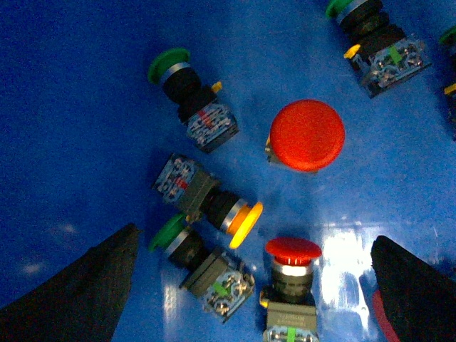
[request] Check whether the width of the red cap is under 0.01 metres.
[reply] Nope.
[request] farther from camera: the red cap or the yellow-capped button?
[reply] yellow-capped button
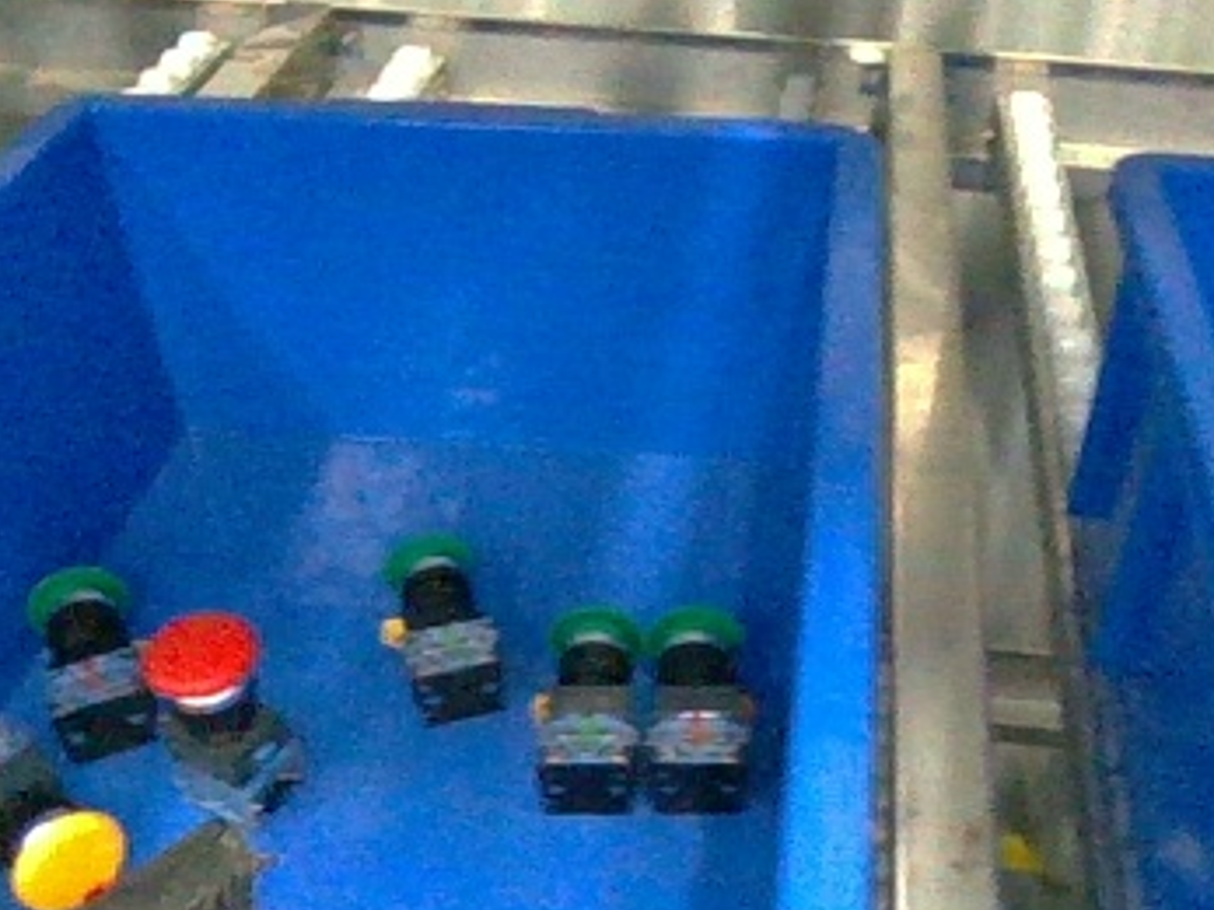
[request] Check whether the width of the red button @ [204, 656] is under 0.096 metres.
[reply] Yep.
